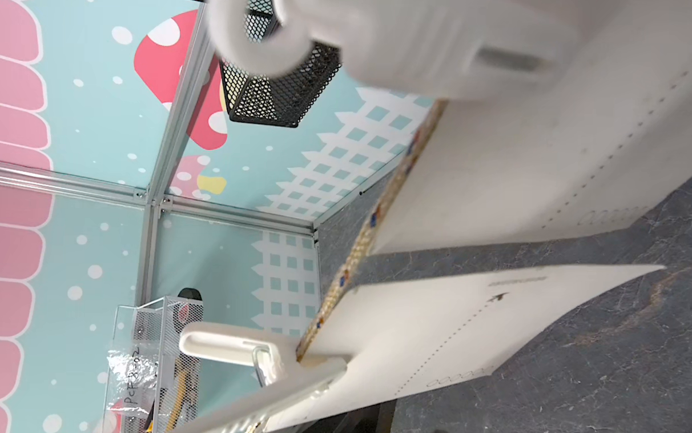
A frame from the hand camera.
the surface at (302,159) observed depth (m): 0.804
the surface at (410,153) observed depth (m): 0.089
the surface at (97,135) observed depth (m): 0.646
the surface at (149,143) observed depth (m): 0.689
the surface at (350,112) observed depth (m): 0.710
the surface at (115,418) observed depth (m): 0.603
